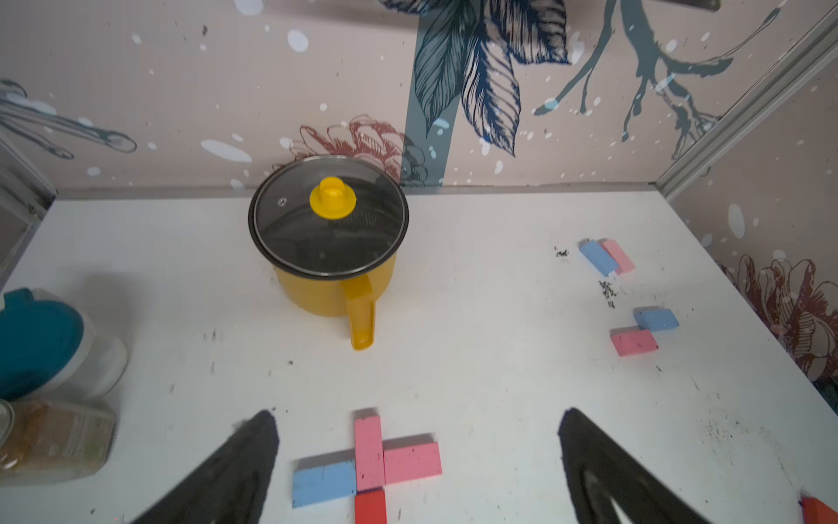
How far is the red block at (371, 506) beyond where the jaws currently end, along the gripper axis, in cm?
9.1 centimetres
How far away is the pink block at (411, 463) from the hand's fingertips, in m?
0.265 metres
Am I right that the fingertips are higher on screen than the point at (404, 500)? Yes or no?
yes
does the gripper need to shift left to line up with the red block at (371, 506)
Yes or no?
yes
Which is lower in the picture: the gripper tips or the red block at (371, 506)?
the red block at (371, 506)
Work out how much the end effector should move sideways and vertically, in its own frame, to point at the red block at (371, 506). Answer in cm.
left: 4.5 centimetres and down: 24.7 centimetres
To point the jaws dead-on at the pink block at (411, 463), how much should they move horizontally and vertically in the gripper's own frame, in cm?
left: 0.5 centimetres and down: 23.5 centimetres
